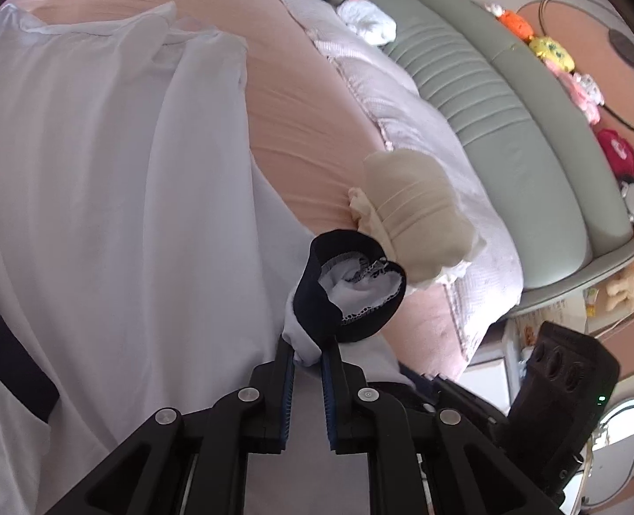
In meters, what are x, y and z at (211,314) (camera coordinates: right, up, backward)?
(-0.050, -0.027, -0.118)

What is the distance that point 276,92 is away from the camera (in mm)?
276

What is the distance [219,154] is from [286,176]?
7.3 centimetres

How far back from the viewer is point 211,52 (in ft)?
0.625

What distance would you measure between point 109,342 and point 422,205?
21.4cm

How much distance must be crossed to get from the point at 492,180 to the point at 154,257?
2.728 feet

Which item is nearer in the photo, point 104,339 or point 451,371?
point 104,339

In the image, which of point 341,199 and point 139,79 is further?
point 341,199

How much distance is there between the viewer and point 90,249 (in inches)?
3.61

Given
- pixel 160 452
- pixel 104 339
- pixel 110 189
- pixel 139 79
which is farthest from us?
pixel 139 79

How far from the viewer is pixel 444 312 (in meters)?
0.335

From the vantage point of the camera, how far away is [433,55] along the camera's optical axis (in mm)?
688

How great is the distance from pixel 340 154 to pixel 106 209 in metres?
0.270

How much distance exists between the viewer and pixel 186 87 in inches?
6.23

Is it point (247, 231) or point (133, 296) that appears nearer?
point (133, 296)

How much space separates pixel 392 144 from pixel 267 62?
26.9 cm

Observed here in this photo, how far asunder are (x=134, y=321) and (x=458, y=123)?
91.8cm

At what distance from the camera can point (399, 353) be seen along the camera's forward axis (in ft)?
0.760

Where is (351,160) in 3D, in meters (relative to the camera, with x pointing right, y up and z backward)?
(0.044, 0.124, -0.326)

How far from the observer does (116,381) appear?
84 mm

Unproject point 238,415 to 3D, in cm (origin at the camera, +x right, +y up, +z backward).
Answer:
(-2.2, -4.5, -6.6)

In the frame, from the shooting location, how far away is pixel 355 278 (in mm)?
144

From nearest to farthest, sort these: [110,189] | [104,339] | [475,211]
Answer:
[104,339], [110,189], [475,211]
